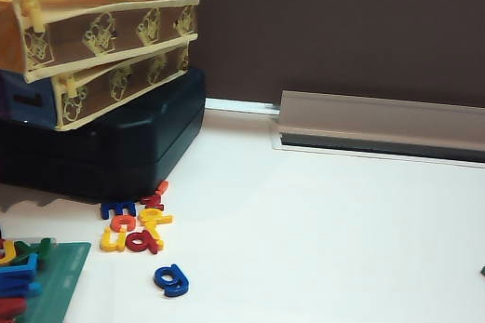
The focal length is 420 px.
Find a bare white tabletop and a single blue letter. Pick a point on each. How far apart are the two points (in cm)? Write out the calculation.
Bare white tabletop: pixel (319, 288), depth ~ 34.8 cm
Single blue letter: pixel (171, 279), depth ~ 34.4 cm
Difference across the image ~ 12.2 cm
Depth difference = 34.8 - 34.4 = 0.4 cm
Distance = sqrt(difference across the image**2 + depth difference**2) = sqrt(12.2**2 + 0.4**2) = 12.2 cm
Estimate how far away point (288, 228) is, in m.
0.423
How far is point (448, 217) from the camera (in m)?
0.462
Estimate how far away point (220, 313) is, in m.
0.316
